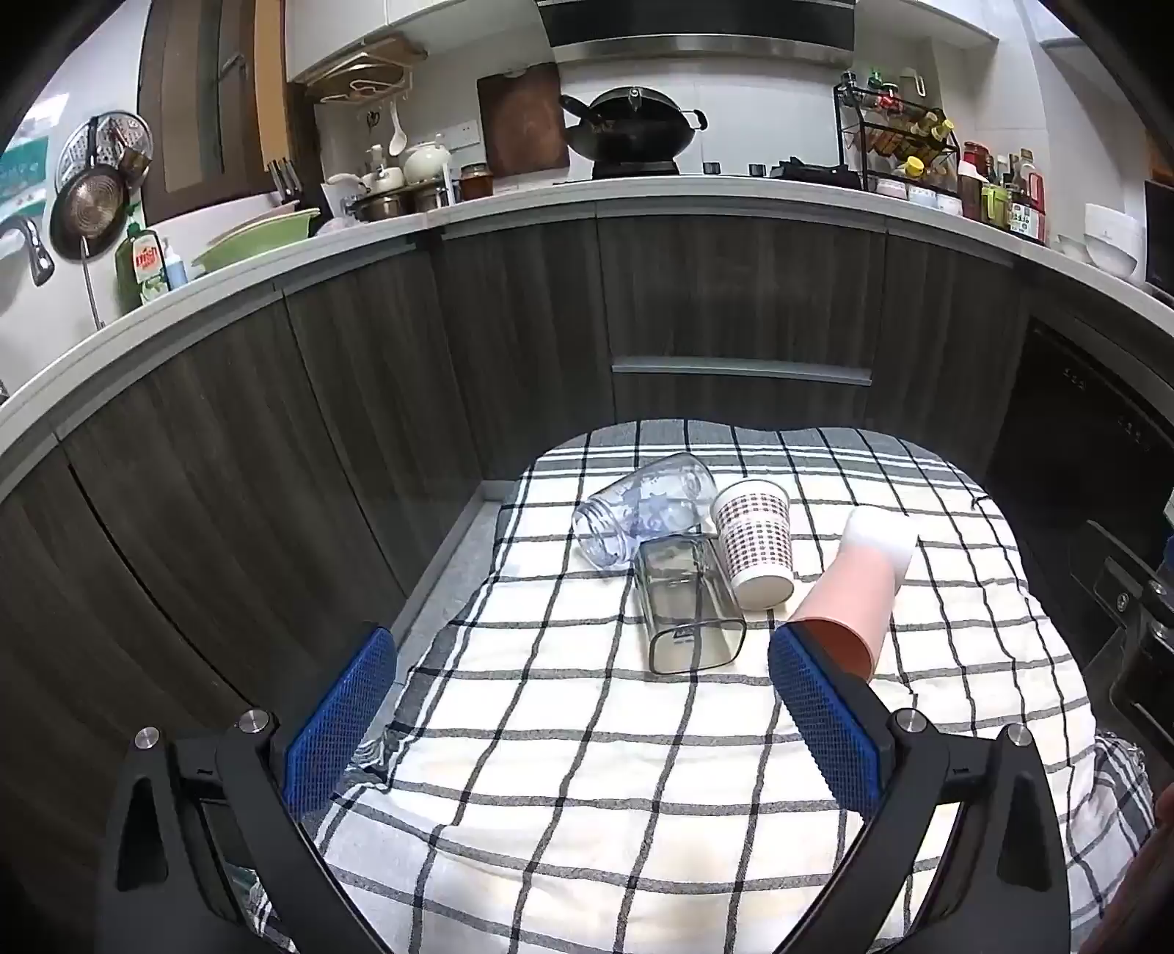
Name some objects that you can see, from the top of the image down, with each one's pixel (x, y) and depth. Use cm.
- black wok: [629, 124]; 73.7 cm
- green plastic basin: [265, 235]; 67.0 cm
- clear glass jar: [673, 494]; 40.7 cm
- patterned paper cup: [751, 516]; 34.3 cm
- pink cup: [848, 610]; 24.5 cm

